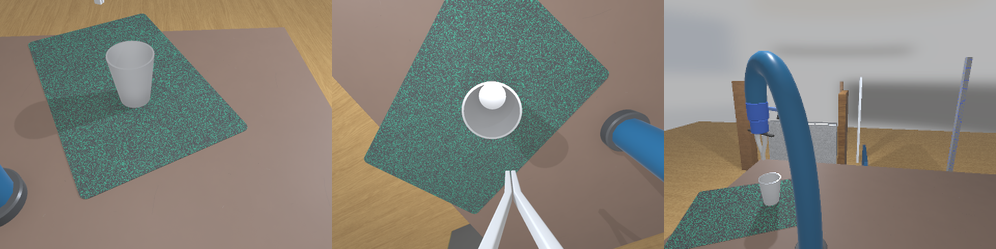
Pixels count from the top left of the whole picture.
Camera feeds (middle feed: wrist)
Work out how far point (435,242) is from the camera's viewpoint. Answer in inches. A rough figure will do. 71 in
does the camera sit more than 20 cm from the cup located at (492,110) yes
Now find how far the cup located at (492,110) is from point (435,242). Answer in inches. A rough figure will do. 84 in
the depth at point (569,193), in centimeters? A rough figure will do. 42 cm
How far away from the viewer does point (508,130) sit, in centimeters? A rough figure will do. 24 cm
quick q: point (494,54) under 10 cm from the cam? no
